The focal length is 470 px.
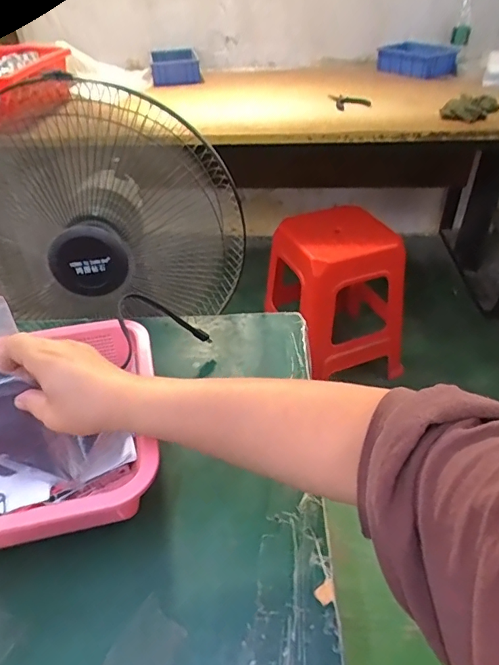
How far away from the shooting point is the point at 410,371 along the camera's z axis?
1.787 metres

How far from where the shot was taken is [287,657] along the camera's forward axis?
334mm

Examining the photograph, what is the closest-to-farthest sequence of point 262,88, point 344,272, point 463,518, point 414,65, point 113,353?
point 463,518 → point 113,353 → point 344,272 → point 414,65 → point 262,88

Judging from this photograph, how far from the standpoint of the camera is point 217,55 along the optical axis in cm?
163.6

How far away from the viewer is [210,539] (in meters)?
0.404

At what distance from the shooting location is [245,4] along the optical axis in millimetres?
1542

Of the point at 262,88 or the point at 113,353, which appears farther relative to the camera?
the point at 262,88

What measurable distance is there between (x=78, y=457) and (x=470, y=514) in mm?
305

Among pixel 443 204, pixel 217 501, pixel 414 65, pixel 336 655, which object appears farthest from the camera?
pixel 443 204

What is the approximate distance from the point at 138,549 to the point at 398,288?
1.020 m

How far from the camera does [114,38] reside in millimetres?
1626

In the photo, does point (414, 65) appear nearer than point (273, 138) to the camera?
No

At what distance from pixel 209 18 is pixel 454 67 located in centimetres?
82.6

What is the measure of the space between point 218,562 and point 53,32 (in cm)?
189.9

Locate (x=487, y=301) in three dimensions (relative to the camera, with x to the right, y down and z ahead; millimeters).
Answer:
(862, -111, 1697)

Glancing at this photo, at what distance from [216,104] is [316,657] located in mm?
1589

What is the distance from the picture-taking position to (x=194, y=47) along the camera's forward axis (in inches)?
64.86

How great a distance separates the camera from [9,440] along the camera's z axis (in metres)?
0.405

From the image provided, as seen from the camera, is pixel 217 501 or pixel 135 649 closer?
pixel 135 649

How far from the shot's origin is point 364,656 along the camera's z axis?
0.827 meters

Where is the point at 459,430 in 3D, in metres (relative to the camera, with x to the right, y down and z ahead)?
(0.122, 0.057, 0.272)

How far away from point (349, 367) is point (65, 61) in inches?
49.66

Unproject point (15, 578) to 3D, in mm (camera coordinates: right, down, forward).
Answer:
(-191, 201, 384)
